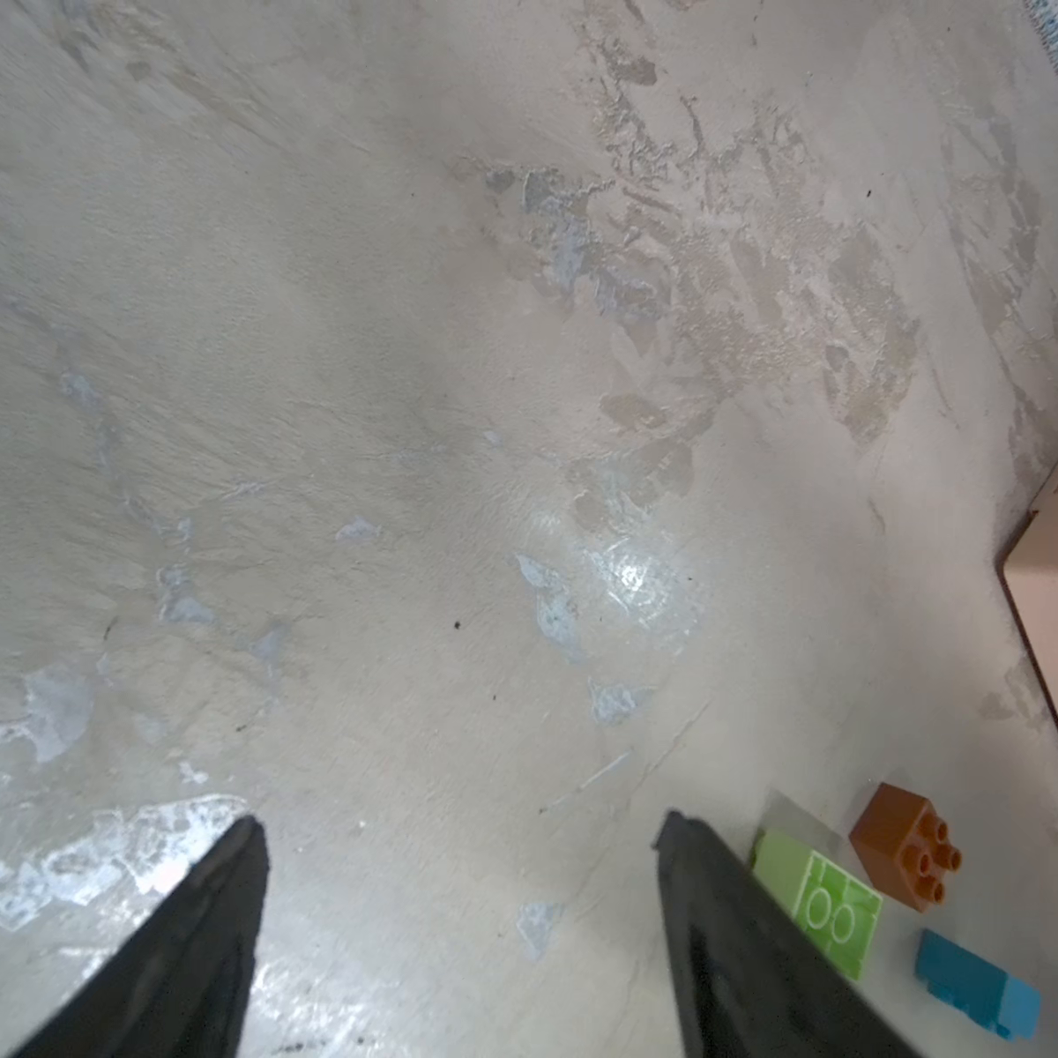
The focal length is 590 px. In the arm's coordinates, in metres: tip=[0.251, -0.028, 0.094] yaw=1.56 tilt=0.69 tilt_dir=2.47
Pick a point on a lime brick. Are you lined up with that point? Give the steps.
Lime brick: pixel (822, 905)
Spot straight below the gripper: (352, 726)
Error right in the image ≈ 0.165 m
Error up in the image ≈ -0.075 m
Image right, in the arm's axes = (cos(yaw), sin(yaw)) = (cos(1.56), sin(1.56)) = (0.011, 1.000)
Image up, in the arm's axes = (-sin(yaw), cos(yaw)) = (-1.000, 0.011)
Move = error right × image right + error up × image up = 0.165 × (0.011, 1.000) + (-0.075) × (-1.000, 0.011) = (0.077, 0.164) m
New position = tip + move = (0.251, -0.028) + (0.077, 0.164) = (0.328, 0.136) m
Length of the move = √(0.077² + 0.164²) = 0.181 m
Lined up (within 0.02 m)? 0.181 ≥ 0.02, so no
